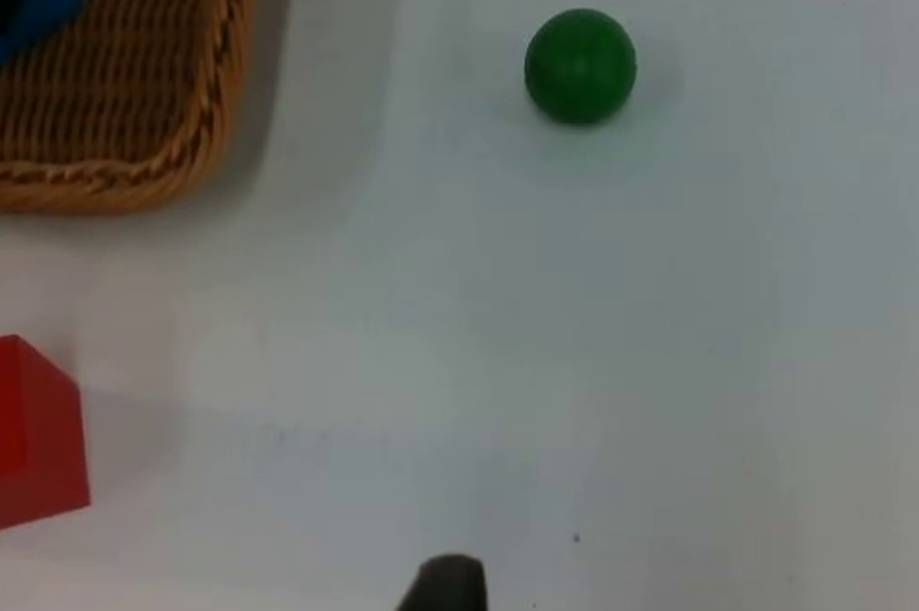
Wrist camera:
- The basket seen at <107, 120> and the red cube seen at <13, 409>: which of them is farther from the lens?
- the basket
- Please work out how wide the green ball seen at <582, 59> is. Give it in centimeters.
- around 4.3 centimeters
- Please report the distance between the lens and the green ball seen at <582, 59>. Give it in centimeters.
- around 42.7 centimeters
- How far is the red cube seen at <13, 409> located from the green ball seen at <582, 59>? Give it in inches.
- around 9.2 inches
